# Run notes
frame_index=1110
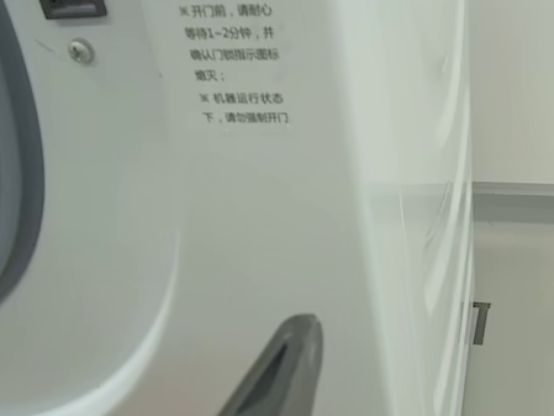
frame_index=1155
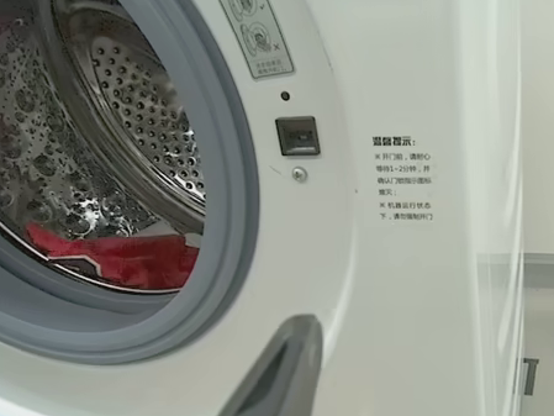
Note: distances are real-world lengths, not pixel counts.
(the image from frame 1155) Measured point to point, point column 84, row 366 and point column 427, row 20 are 35.2cm apart.
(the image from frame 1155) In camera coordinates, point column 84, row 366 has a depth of 47.8cm.
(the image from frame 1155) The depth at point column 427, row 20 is 27.6cm.
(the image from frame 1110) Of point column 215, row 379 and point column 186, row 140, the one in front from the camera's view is point column 186, row 140.
